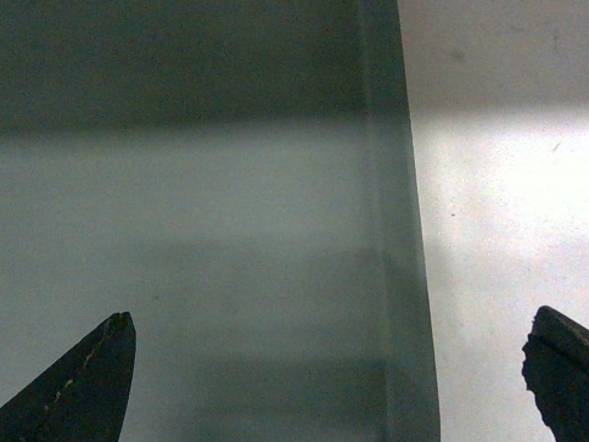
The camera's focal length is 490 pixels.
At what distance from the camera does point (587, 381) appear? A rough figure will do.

82 mm.

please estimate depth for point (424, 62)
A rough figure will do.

161 mm.

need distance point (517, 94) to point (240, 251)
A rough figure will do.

100 mm.

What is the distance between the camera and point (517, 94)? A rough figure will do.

154 mm.

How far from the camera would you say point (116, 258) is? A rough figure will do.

141 mm.

